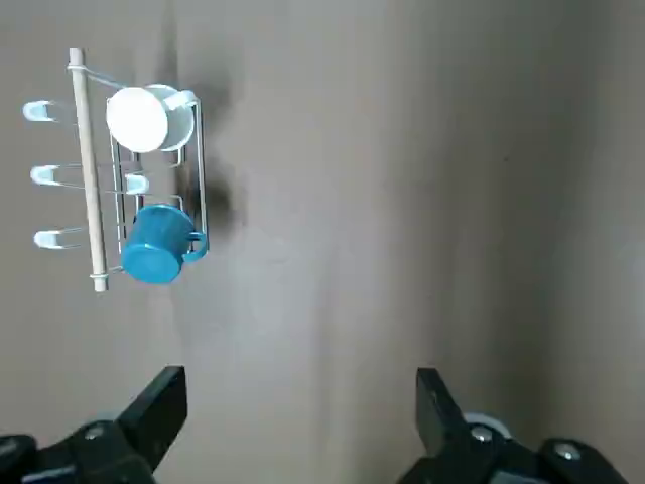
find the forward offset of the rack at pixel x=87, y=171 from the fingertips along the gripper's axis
24.7 cm.
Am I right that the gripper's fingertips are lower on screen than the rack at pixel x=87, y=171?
Yes.
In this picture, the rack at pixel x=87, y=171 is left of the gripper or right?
Left.
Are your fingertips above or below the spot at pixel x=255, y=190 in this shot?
Below.
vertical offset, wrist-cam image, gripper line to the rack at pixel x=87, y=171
Up: 9.6 cm.
